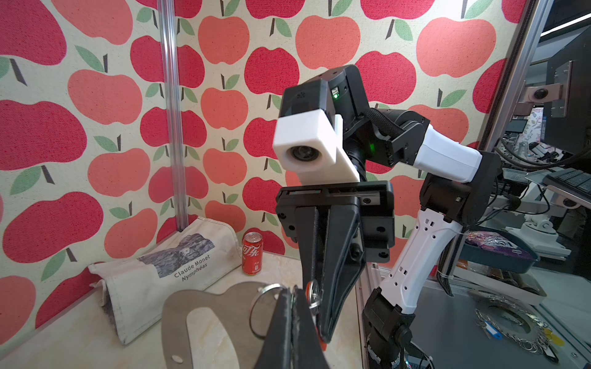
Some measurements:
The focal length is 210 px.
Taking the cola can at pixel 253,254 as the reference, the point at 197,216 is farther away by 27cm.
The camera is separated from the point at 384,44 by 59cm.
The range from the camera to the point at 136,79 is 65cm.
The cloth bag at pixel 173,265 appears at a camera distance of 56cm.
The straight-line distance between the cloth bag at pixel 173,265 and the cola can at pixel 253,254 is 22cm.
